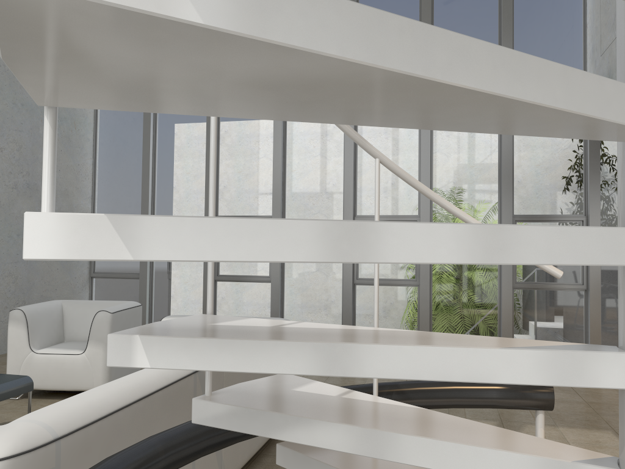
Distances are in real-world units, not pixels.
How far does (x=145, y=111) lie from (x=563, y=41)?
21.7ft

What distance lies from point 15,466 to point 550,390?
1665mm

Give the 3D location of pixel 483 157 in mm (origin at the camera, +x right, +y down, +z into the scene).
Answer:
(2001, -906, 6350)

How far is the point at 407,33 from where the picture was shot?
561 millimetres

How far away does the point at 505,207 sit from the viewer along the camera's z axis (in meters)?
6.17

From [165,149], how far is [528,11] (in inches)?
190

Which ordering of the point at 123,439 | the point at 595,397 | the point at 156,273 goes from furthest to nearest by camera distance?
1. the point at 156,273
2. the point at 595,397
3. the point at 123,439

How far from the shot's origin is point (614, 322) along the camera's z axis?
597 cm

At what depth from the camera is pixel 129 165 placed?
7408 millimetres

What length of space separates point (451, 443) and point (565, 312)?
570 cm

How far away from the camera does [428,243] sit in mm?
770

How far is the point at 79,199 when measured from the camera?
7208 mm

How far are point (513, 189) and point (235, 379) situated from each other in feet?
15.5

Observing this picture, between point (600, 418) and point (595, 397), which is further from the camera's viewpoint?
point (595, 397)

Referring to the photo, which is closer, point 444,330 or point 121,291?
point 444,330

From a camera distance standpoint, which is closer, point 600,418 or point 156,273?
point 600,418

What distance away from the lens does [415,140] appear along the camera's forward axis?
21.4 ft

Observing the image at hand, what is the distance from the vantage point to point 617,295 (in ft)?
19.6

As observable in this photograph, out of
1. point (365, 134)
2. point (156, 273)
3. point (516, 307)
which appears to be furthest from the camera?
point (156, 273)

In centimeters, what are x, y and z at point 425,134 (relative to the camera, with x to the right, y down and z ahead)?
(133, -119, 640)

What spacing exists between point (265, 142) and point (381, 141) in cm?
149

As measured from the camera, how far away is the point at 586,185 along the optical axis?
606cm

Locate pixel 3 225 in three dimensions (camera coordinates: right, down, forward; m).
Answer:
(-3.40, -0.10, 5.96)
